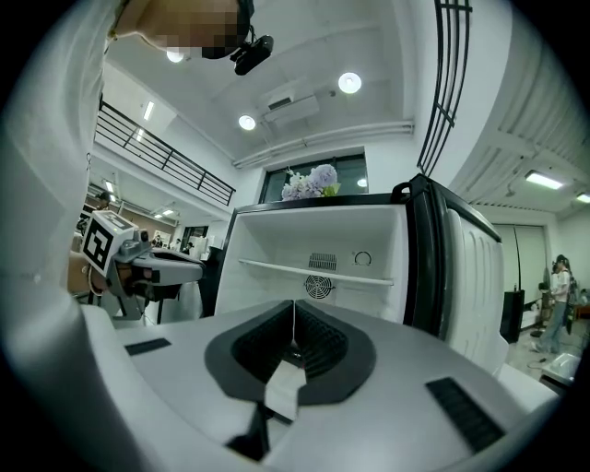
Depth of the spot at pixel (174, 182) from the viewer (m)? Just the number.
3.10
Is the spot at pixel (195, 212) or the spot at pixel (214, 230) the nearer one?
spot at pixel (195, 212)
Need depth of the spot at pixel (306, 145) from the camera. (in m) Just the number.
3.91
Is the spot at pixel (332, 107) further back in the scene than the spot at pixel (387, 210)? (yes/no)
Yes.
Using depth, how far is the spot at pixel (195, 212) from the spot at pixel (220, 116) (m)? Just the number.
3.33
From the spot at pixel (174, 182), how far is the spot at pixel (306, 145) (m)? Just the number.
4.09
Please verify whether the lens is less than 6.7 meters from the spot at pixel (220, 116). (yes/no)
Yes.
Next, the distance between the spot at pixel (387, 210) and the spot at pixel (332, 107). (in m) Just the number.
4.41
